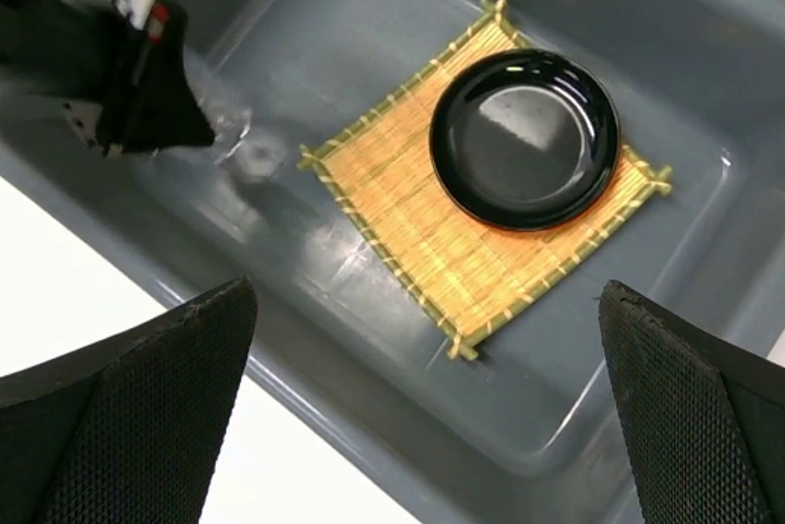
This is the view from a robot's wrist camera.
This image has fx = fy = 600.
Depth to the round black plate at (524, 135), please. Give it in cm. It's about 49.1cm away.
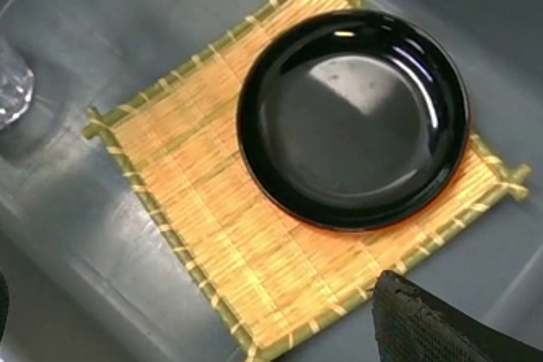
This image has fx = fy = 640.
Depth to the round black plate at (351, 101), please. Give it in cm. It's about 43.5cm away.
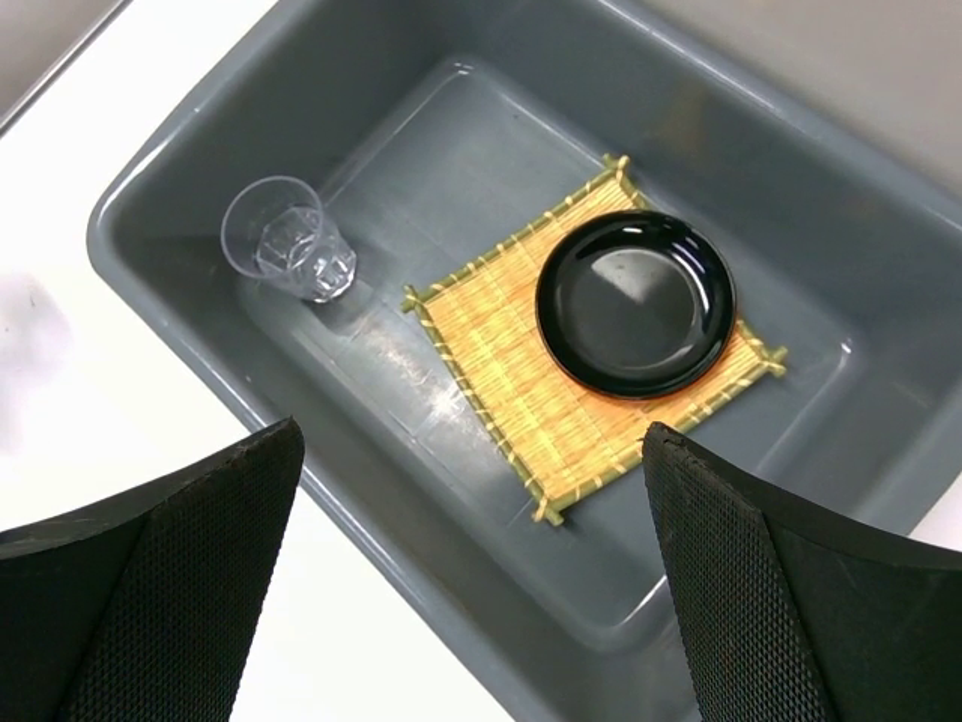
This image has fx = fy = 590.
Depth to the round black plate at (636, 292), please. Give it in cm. It's about 46.9cm away.
